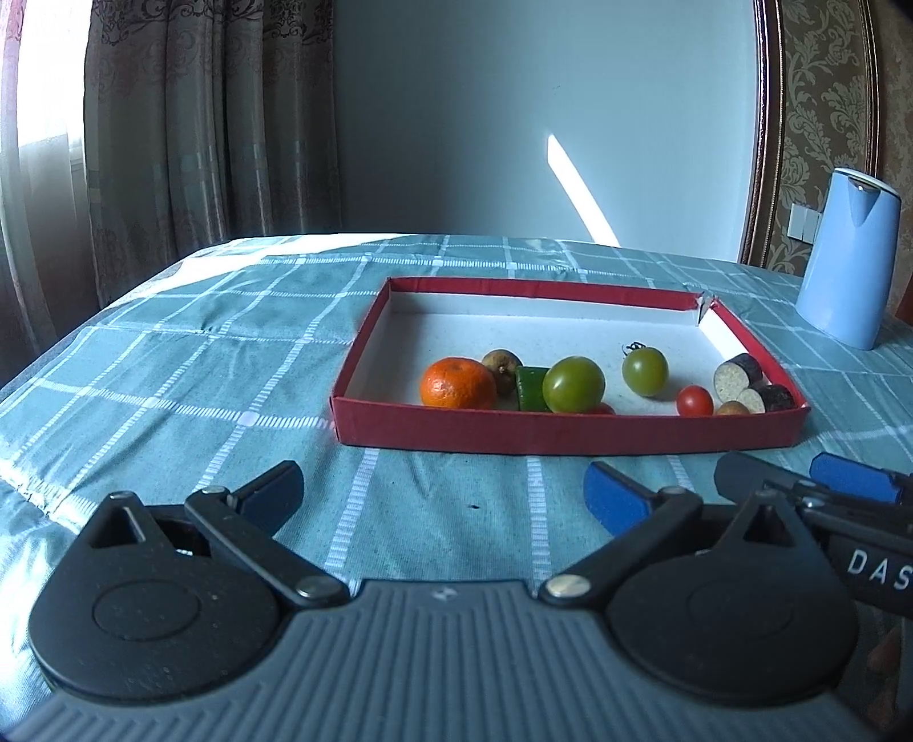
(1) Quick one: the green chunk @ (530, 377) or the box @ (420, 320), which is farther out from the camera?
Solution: the box
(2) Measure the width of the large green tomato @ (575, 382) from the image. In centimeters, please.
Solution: 3.5 cm
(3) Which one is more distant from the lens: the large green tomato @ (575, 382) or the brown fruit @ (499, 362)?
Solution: the brown fruit
